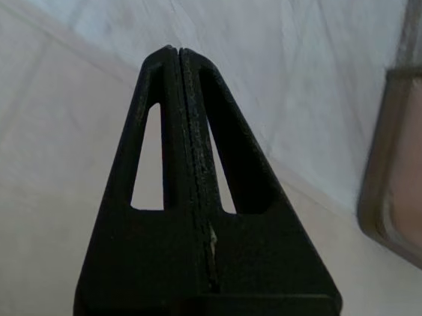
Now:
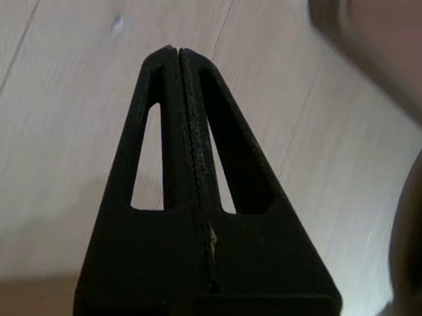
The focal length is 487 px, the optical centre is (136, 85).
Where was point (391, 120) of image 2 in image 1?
out of view
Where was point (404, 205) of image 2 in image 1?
out of view
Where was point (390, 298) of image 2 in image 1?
out of view
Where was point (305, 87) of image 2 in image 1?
[364, 285]
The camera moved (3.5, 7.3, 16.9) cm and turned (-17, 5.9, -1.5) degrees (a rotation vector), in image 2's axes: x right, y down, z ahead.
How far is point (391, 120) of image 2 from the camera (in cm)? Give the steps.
In image 1: out of view, so can't triangulate
Depth ≈ 76.8 cm
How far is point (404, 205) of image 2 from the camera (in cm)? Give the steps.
In image 1: out of view, so can't triangulate
Depth ≈ 85.2 cm
